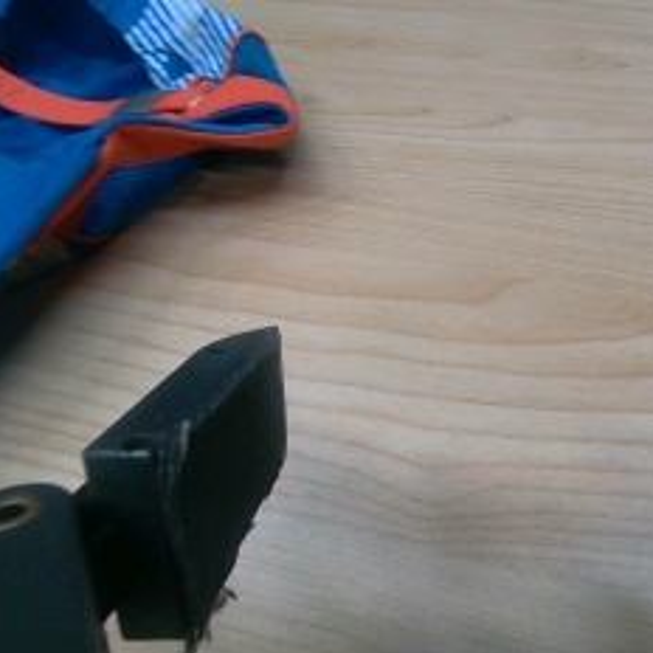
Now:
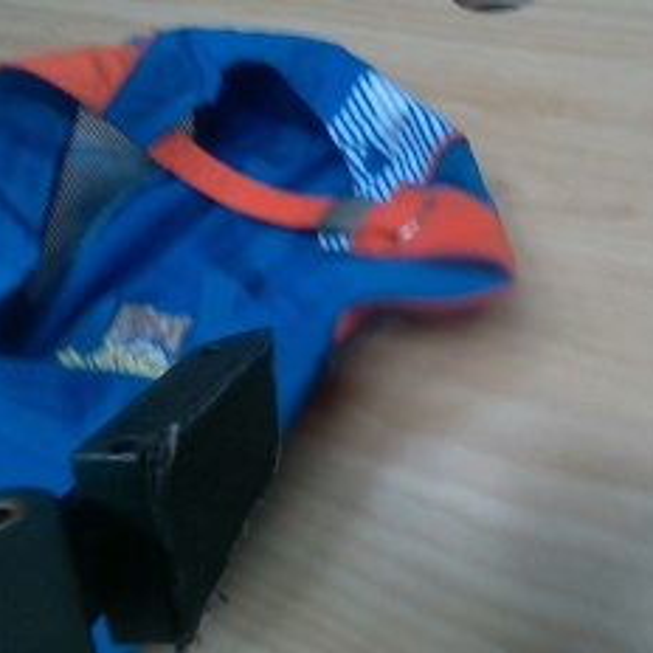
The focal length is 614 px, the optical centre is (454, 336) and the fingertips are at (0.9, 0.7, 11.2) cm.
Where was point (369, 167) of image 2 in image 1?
[170, 72]
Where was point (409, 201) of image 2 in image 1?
[203, 86]
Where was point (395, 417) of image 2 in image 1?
[188, 269]
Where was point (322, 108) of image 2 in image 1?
[119, 19]
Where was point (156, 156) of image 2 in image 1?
out of view
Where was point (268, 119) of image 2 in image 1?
[76, 52]
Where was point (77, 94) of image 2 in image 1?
out of view
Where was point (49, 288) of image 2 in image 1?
out of view
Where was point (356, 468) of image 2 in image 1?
[143, 313]
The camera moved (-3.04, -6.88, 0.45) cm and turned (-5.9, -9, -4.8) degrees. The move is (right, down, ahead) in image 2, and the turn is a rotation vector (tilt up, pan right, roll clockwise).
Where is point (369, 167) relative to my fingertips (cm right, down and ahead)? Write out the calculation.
In image 1: (170, 72)
Lens distortion: small
With the camera's turn undone = (170, 72) rotated by (5.9, 9, 4.8) degrees = (294, -8)
Shift in y = -8 − 167 = -175 px
Pixels from centre = -8 − 336 = -344 px
Depth = (focal length × move down − pixels from centre × move ahead) ÷ shift = (614 × (-6.88) − (-344) × 0.45) ÷ (-175) = (-4224.32 − (-154.8)) ÷ (-175) = -4069.52 ÷ (-175) = 23.3 cm
Right of the camera = (x − centre x) × depth ÷ focal length = (369 − 454) × 23.3 ÷ 614 = -3.2 cm
Down from the camera = (y − centre y) × depth ÷ focal length = (167 − 336) × 23.3 ÷ 614 = -6.4 cm
From the fingertips = (right, down, depth) − fingertips = (-3.2, -6.4, 23.3) − (0.9, 0.7, 11.2) = (-4.1, -7.1, 12.1) cm
Would the fingertips close on that exact spot? no
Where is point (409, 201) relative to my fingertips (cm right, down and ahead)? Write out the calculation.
In image 1: (203, 86)
Lens distortion: small
With the camera's turn undone = (203, 86) rotated by (5.9, 9, 4.8) degrees = (324, 7)
Shift in y = 7 − 201 = -194 px
Pixels from centre = 7 − 336 = -329 px
Depth = (focal length × move down − pixels from centre × move ahead) ÷ shift = (614 × (-6.88) − (-329) × 0.45) ÷ (-194) = (-4224.32 − (-148.05)) ÷ (-194) = -4076.27 ÷ (-194) = 21.0 cm
Right of the camera = (x − centre x) × depth ÷ focal length = (409 − 454) × 21.0 ÷ 614 = -1.5 cm
Down from the camera = (y − centre y) × depth ÷ focal length = (201 − 336) × 21.0 ÷ 614 = -4.6 cm
From the fingertips = (right, down, depth) − fingertips = (-1.5, -4.6, 21.0) − (0.9, 0.7, 11.2) = (-2.4, -5.3, 9.8) cm
Would the fingertips close on that exact spot? no
